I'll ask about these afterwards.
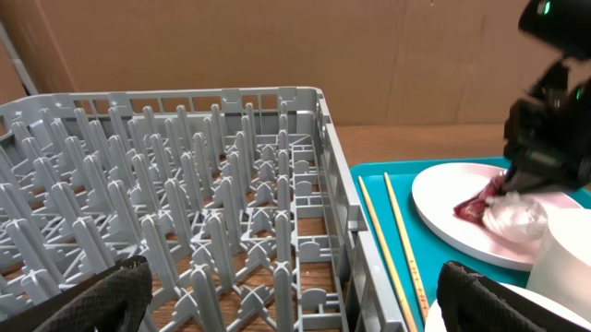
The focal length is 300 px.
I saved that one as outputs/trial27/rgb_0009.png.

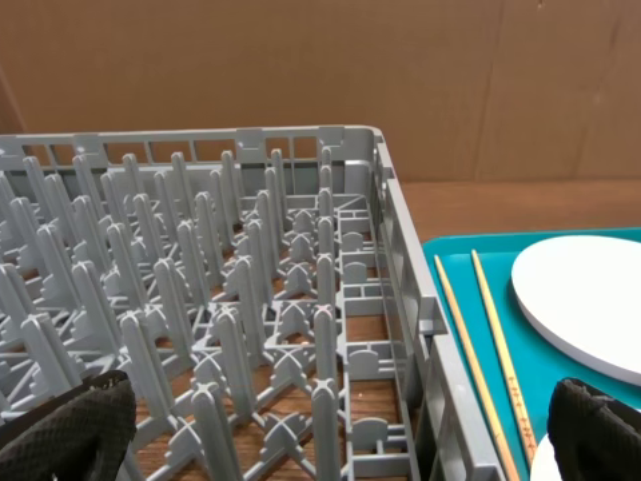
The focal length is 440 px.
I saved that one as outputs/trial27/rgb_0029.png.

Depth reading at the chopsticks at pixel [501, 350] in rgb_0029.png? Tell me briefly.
0.313 metres, roughly.
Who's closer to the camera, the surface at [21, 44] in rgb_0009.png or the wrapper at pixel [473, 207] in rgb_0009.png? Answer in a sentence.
The closer one is the wrapper at pixel [473, 207] in rgb_0009.png.
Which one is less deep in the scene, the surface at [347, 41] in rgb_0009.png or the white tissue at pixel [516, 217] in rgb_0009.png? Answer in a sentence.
That would be the white tissue at pixel [516, 217] in rgb_0009.png.
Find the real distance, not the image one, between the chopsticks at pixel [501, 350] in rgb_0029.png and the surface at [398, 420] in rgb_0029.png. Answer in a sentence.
They're about 0.099 metres apart.
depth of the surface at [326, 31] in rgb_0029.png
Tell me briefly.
Roughly 0.522 metres.
